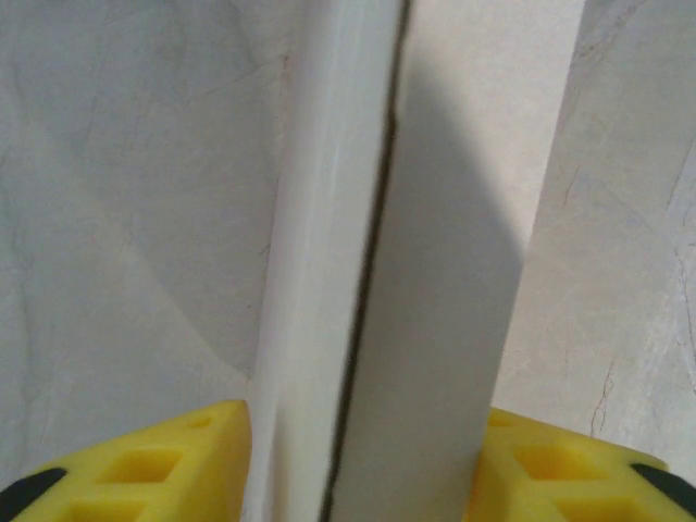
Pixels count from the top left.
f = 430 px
How far does the camera sit from point (628, 24)? Give it in cm. Leave out the unit.
=> 18.2
Is point (643, 345) less than 36 cm away from where the picture was taken?
=> yes
Estimate how far from the lens point (19, 210) is. Give it in cm. Leave out the unit.
=> 24.8
Say how much deeper point (632, 275) sits than point (153, 451). Give it in cm. Leave out the unit.
=> 10.5
How far is point (153, 451) located from point (632, 275)? Give it in cm. Leave out the unit.
=> 18.6
